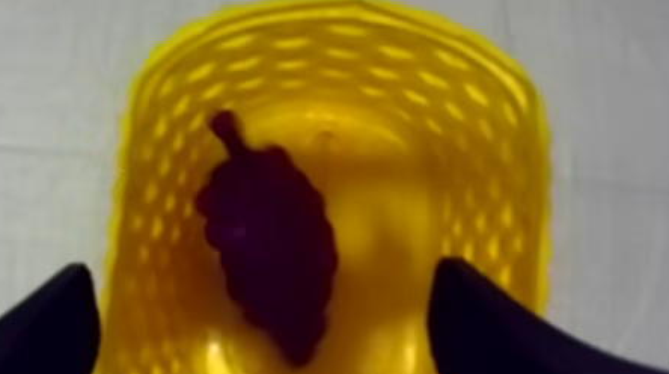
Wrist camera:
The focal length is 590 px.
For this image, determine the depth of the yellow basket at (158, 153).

I'd say 24.3 centimeters.

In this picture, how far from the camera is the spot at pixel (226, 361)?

30.0 centimeters from the camera.

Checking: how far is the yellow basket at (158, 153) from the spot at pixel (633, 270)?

Somewhere around 29.2 centimeters.

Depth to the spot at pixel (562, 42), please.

35.7 centimeters from the camera.

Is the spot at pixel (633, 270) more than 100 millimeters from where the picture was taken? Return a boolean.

True

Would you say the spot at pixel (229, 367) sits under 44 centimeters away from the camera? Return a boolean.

True

